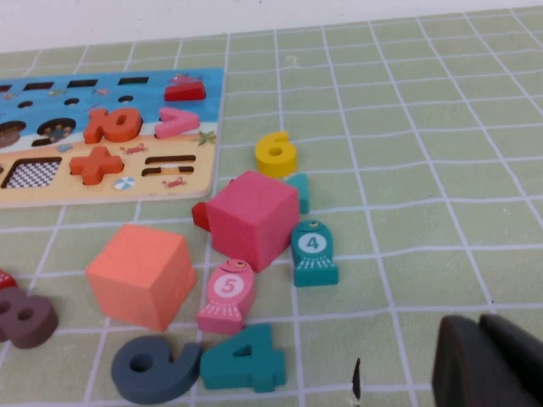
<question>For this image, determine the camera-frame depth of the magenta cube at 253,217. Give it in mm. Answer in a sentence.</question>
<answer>The z-distance from the camera to the magenta cube at 253,217 is 266mm.</answer>
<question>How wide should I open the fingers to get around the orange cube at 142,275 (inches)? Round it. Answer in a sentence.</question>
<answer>To fit around the orange cube at 142,275, the fingers should spread 2in.</answer>
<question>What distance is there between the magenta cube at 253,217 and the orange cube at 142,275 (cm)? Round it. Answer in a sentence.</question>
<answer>The Euclidean distance from the magenta cube at 253,217 to the orange cube at 142,275 measures 6cm.</answer>
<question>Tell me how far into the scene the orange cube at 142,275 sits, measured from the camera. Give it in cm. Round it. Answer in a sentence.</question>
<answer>The orange cube at 142,275 appears at a camera distance of 24cm.</answer>
